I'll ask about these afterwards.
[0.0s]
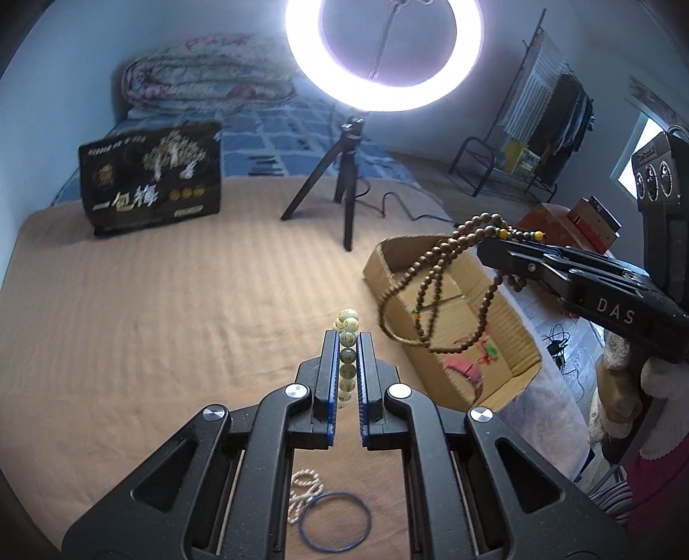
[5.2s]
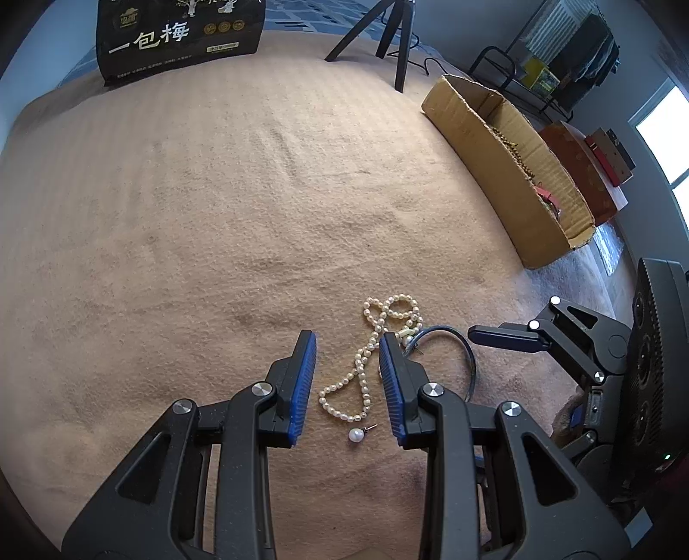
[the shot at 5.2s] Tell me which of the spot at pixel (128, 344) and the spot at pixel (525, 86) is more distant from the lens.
It's the spot at pixel (525, 86).
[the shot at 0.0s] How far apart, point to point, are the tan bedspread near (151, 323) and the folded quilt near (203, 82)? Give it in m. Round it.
My estimate is 0.92 m.
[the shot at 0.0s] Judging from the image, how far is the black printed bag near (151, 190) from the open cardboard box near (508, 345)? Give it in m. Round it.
Somewhere around 0.58 m.
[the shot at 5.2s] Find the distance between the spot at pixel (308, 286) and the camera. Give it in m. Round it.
Maybe 0.16 m.
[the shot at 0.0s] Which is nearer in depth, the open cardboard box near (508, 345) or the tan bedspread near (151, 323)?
The tan bedspread, I think.
